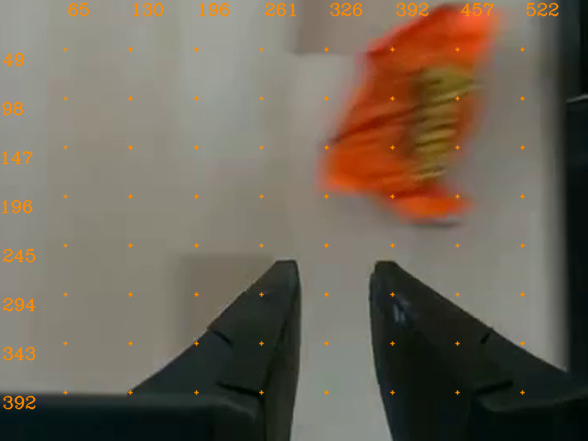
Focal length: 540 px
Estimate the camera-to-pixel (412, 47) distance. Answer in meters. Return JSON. {"result_m": 0.171}
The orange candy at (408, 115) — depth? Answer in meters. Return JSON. {"result_m": 0.171}
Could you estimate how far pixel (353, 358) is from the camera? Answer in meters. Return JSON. {"result_m": 0.188}
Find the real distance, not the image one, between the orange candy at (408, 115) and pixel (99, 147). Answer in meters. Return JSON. {"result_m": 0.104}
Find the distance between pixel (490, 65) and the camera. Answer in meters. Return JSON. {"result_m": 0.193}
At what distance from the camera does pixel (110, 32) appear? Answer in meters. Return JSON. {"result_m": 0.182}
